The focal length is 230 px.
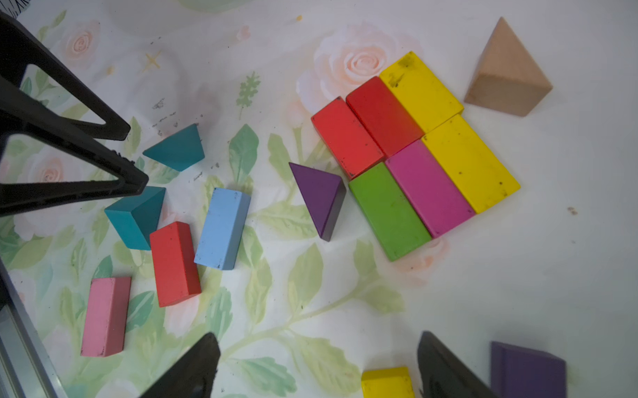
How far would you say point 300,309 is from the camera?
0.17 meters

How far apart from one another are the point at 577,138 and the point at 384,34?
0.519 ft

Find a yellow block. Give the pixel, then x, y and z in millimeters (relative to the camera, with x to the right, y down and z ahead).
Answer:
(386, 386), at (41, 106, 137)

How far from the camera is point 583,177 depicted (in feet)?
0.50

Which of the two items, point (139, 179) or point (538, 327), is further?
point (139, 179)

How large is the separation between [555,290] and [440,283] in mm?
63

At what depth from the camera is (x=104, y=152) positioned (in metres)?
0.14

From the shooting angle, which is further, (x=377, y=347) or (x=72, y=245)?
(x=72, y=245)

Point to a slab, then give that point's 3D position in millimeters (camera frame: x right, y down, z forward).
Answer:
[415, 153], at (67, -29, 165)

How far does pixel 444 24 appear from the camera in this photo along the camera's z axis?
0.20 m

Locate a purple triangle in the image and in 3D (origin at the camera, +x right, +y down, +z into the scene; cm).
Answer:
(319, 198), at (0.0, 0.0, 15.9)

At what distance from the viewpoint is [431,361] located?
0.08 m

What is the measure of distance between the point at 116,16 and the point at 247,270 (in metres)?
0.36

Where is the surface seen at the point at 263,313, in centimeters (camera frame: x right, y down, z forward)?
(-4.3, 8.3, 17.8)

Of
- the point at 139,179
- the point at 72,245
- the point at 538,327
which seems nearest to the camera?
the point at 538,327

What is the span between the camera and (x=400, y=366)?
0.15 metres

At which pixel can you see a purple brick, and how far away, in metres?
(527, 374), 0.124 metres

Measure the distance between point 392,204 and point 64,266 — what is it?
327mm

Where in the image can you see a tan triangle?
(507, 74)

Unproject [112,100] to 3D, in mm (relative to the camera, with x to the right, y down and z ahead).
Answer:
(-242, -107, 275)

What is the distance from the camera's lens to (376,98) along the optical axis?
181 mm

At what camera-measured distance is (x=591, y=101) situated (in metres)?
0.16
